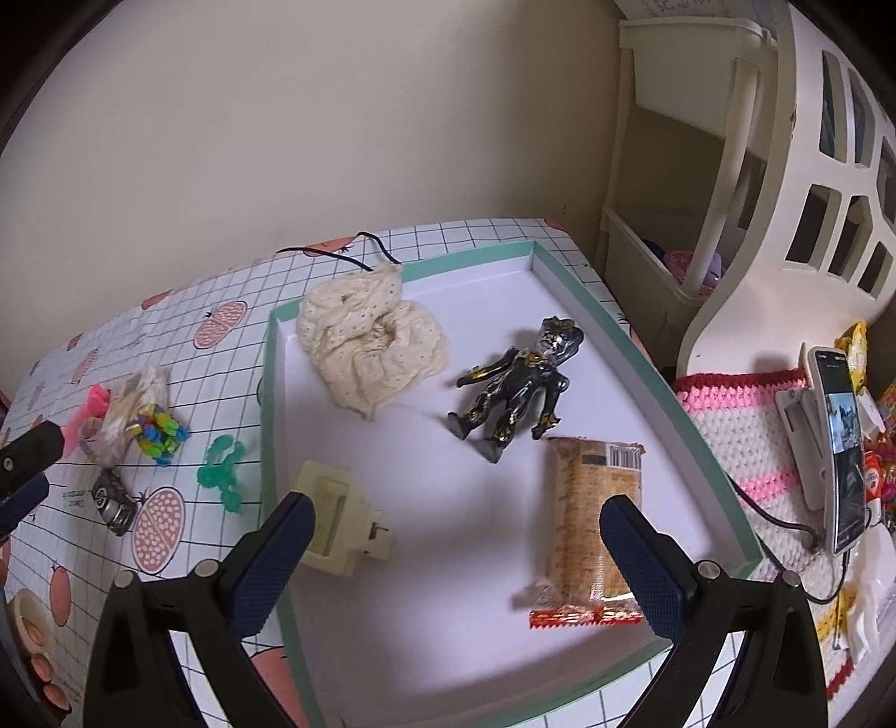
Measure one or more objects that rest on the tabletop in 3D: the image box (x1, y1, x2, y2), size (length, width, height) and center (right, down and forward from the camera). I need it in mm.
colorful small toy: [197, 435, 245, 513], [66, 41, 19], [-144, 63, 180] mm

